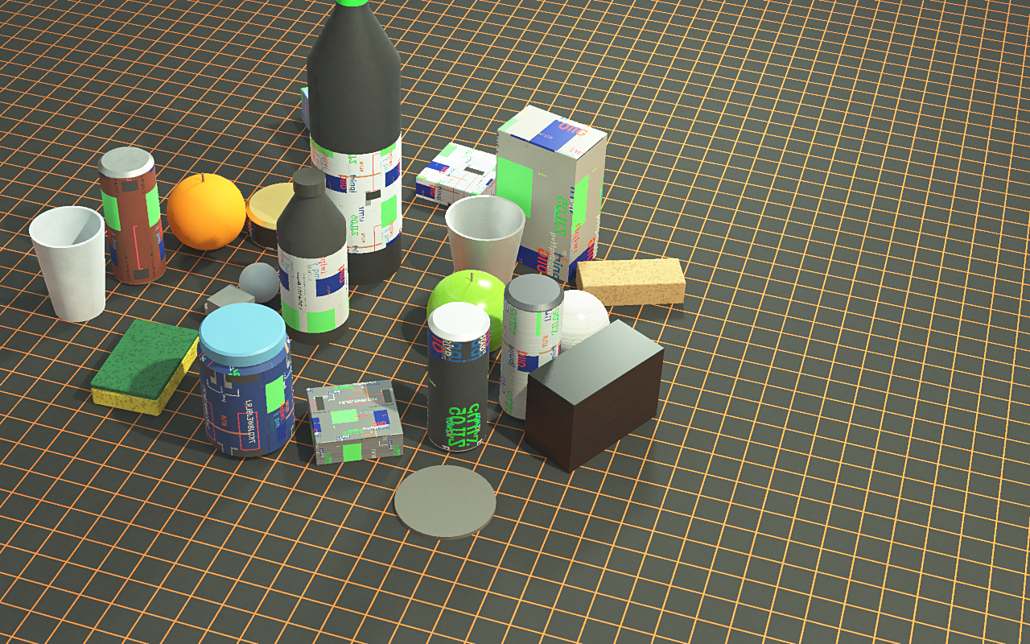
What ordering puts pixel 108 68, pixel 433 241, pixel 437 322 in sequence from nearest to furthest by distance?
pixel 437 322 < pixel 433 241 < pixel 108 68

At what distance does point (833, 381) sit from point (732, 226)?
0.262 metres

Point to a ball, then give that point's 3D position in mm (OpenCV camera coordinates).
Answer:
(260, 282), at (-247, -39, 1572)

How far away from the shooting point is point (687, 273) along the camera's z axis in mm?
1665

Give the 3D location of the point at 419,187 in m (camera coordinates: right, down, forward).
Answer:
(-0.103, -0.145, 1.746)

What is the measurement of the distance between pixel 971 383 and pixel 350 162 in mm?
628

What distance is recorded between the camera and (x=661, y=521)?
1383 mm

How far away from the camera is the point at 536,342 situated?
1415 mm

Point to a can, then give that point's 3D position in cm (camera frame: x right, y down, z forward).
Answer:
[458,376], at (-4.8, 4.6, 138.1)

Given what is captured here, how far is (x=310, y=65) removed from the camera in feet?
4.924

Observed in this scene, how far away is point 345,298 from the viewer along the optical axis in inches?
60.74

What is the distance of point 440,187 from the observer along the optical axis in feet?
5.683

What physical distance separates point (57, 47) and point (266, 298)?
0.596 m

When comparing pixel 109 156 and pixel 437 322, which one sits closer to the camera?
pixel 437 322

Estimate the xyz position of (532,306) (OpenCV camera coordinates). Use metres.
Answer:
(0.015, -0.014, 1.394)

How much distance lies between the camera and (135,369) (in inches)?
58.04

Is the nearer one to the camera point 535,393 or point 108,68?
point 535,393

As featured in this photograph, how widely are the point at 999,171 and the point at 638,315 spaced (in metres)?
0.515

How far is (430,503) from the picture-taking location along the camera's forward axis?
1384mm
